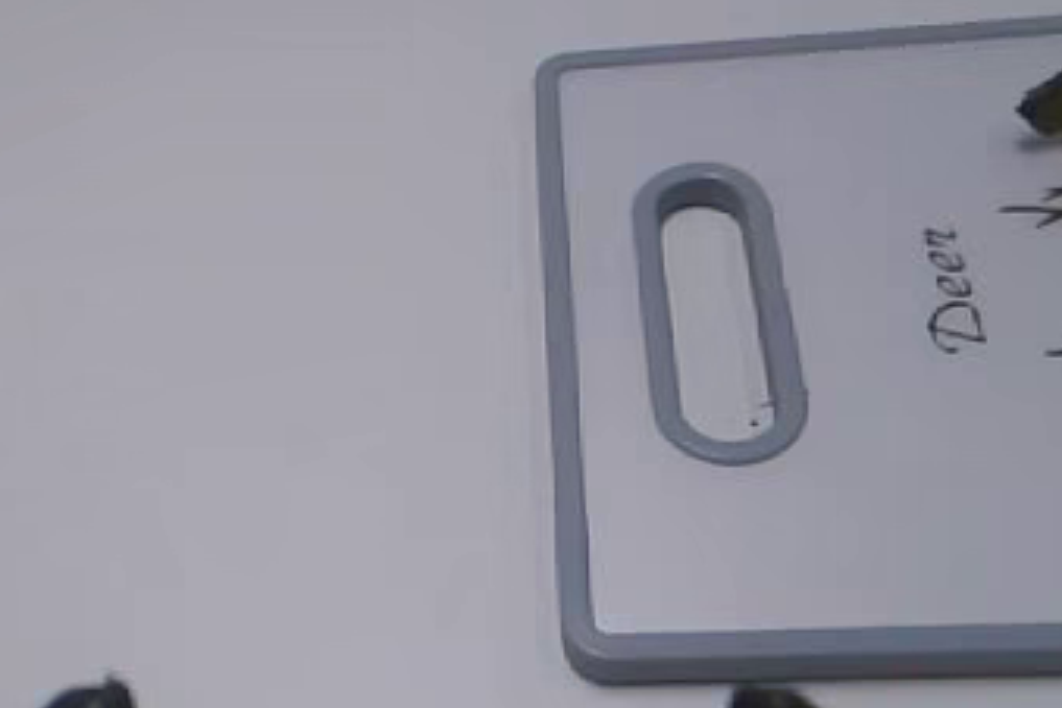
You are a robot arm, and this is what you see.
Find the true width of the handle located at (703, 186). [centimetres] Answer in JSON. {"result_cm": 4.0}
What's farther from the viewpoint: the handle located at (703, 186) or the board located at (1035, 440)? Answer in JSON. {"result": "handle"}
